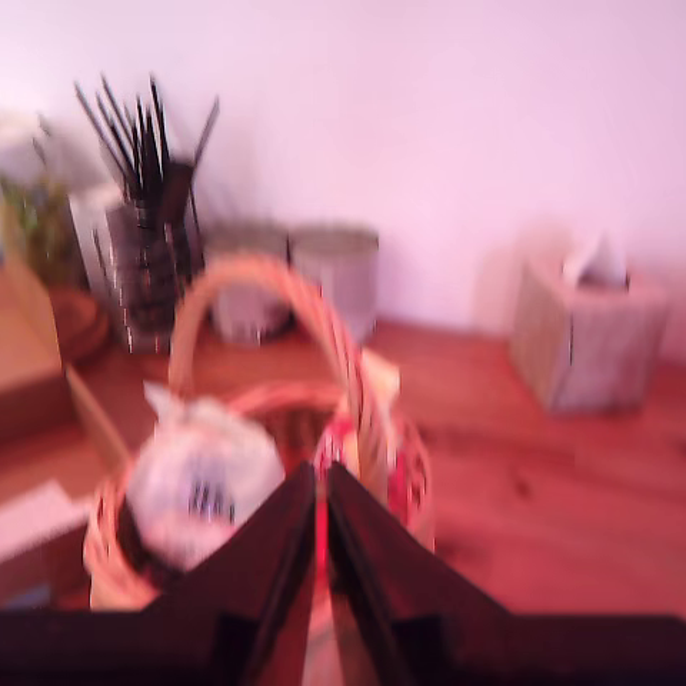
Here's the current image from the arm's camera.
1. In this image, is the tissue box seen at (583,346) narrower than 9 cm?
Nope.
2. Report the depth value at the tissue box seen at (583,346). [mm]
It's about 583 mm away.
